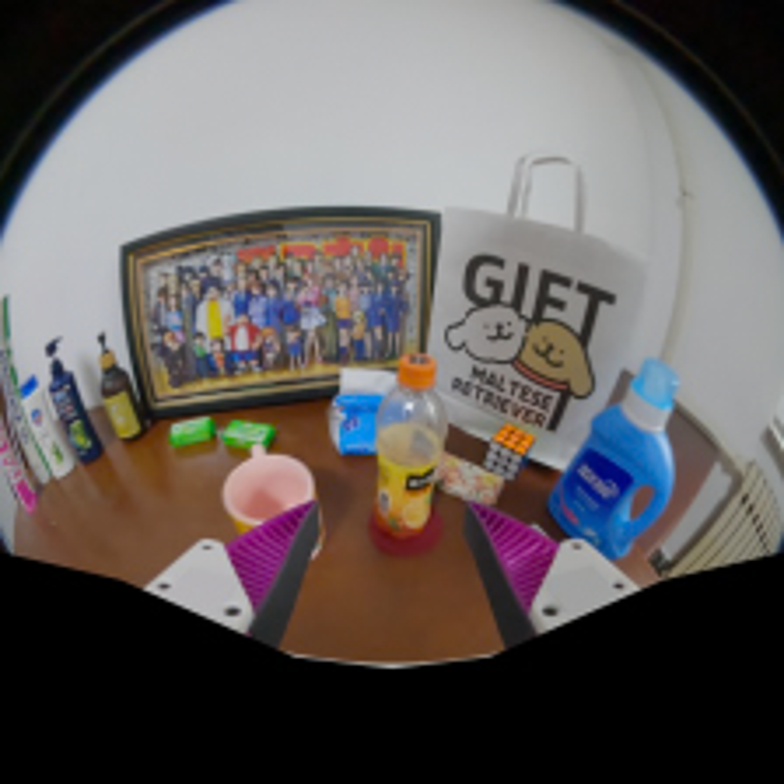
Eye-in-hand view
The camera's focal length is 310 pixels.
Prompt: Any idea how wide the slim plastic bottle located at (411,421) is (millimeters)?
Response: approx. 55 mm

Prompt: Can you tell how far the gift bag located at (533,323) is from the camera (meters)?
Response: approx. 0.376 m

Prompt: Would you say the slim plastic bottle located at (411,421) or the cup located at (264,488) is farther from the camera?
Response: the cup

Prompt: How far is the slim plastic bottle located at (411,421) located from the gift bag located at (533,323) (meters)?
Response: approx. 0.246 m

